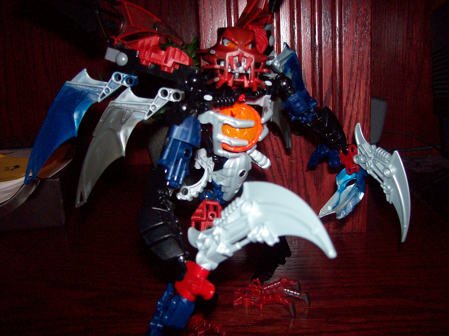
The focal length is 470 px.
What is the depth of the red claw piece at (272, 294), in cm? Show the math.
Edge pixels: (236, 289), (310, 303)
True size ≈ 6.4 cm
Size in pixels = √((310 − 236)² + (303 − 289)²) = 75 px
Depth = focal length × true size ÷ size in pixels = 470 × 6.4 ÷ 75 = 40.1 cm
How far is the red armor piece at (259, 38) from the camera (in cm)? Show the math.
Edge pixels: (250, 24), (262, 53)
True size ≈ 2.4 cm
Size in pixels = √((262 − 250)² + (53 − 24)²) = 31 px
Depth = focal length × true size ÷ size in pixels = 470 × 2.4 ÷ 31 = 36.4 cm
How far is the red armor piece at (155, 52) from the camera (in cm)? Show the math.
Edge pixels: (128, 47), (192, 65)
True size ≈ 4.6 cm
Size in pixels = √((192 − 128)² + (65 − 47)²) = 66 px
Depth = focal length × true size ÷ size in pixels = 470 × 4.6 ÷ 66 = 32.8 cm
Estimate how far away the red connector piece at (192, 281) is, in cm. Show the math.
Edge pixels: (176, 281), (209, 299)
True size ≈ 1.9 cm
Size in pixels = √((209 − 176)² + (299 − 281)²) = 38 px
Depth = focal length × true size ÷ size in pixels = 470 × 1.9 ÷ 38 = 23.5 cm
